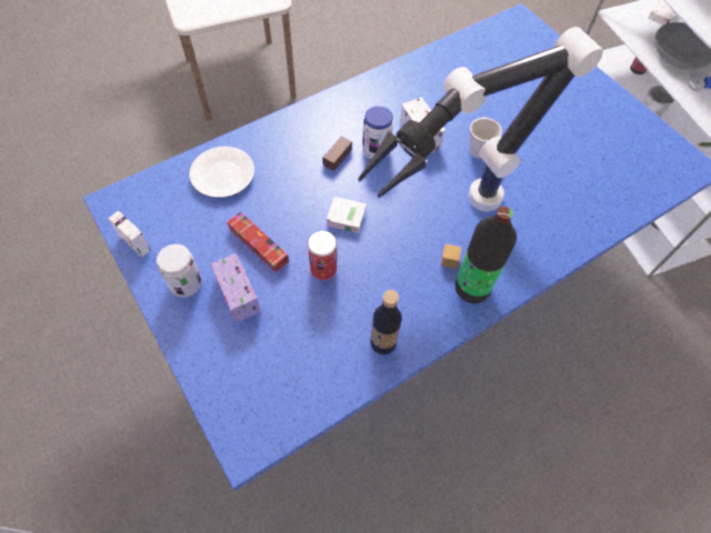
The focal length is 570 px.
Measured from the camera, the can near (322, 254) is 1.26 m away.
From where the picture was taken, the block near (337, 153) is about 1.52 m away.
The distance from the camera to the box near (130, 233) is 1.33 m.
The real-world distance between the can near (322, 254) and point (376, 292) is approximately 0.18 m.
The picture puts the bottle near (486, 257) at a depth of 1.17 m.
